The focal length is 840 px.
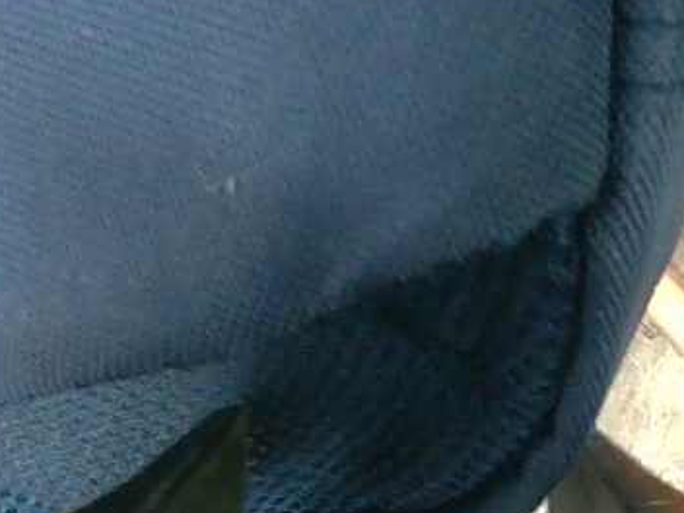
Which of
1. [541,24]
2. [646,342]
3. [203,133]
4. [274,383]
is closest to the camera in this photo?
[541,24]

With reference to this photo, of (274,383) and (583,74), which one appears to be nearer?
(583,74)

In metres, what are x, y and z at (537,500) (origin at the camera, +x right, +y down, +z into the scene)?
(0.029, 0.036, 0.118)

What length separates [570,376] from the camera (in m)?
0.109

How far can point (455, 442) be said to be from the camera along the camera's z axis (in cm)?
12.1

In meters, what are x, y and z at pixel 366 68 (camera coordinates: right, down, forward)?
(0.003, -0.023, 0.106)

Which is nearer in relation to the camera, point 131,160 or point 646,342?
point 131,160

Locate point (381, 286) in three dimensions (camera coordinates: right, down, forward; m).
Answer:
(0.006, 0.004, 0.120)

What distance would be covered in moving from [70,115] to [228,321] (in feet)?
0.120

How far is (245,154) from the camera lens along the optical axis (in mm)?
116

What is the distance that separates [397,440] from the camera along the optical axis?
127mm

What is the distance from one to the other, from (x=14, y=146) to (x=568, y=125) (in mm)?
80

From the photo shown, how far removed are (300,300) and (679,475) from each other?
13.4 centimetres

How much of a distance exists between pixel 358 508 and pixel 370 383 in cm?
2.7

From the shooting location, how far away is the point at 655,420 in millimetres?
204

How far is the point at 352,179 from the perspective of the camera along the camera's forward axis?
11.2 centimetres

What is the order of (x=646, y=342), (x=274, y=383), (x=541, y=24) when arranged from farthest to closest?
1. (x=646, y=342)
2. (x=274, y=383)
3. (x=541, y=24)

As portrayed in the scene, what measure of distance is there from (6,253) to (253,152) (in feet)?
0.149

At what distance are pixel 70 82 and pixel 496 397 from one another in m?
0.075

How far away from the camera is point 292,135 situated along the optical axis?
0.113 m

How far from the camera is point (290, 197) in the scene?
11.6 centimetres

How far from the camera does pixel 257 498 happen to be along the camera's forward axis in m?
0.150

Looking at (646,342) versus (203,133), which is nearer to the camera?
(203,133)
